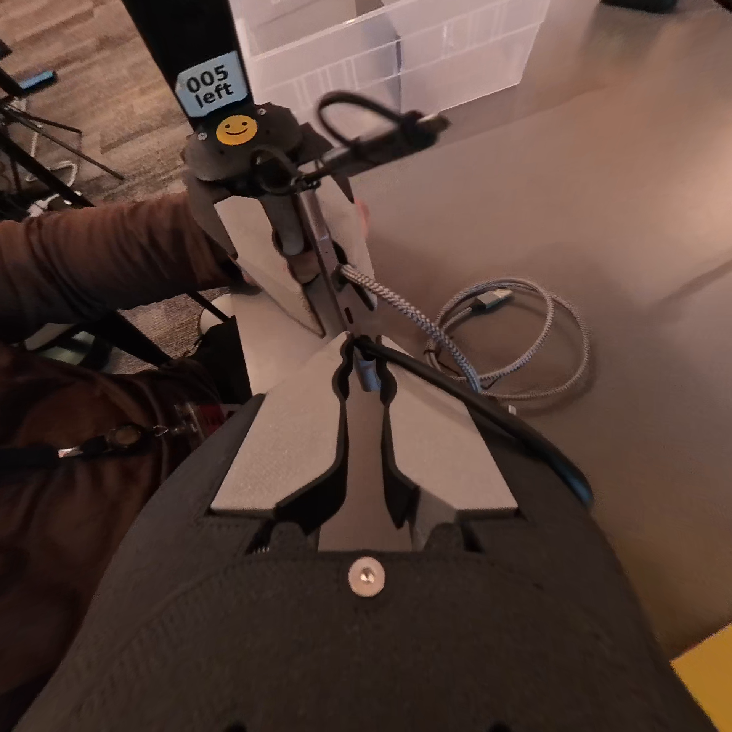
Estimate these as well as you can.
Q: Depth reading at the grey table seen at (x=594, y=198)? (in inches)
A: About 11 inches
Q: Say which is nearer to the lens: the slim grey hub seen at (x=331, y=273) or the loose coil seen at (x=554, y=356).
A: The slim grey hub
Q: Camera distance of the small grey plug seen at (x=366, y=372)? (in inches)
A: About 6 inches
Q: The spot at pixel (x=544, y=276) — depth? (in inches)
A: About 10 inches
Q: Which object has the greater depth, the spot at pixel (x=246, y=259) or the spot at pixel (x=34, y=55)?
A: The spot at pixel (x=34, y=55)
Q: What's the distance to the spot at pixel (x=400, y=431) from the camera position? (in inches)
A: About 3 inches
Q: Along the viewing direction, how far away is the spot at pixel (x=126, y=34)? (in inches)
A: About 79 inches
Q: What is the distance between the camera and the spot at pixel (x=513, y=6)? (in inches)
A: About 10 inches
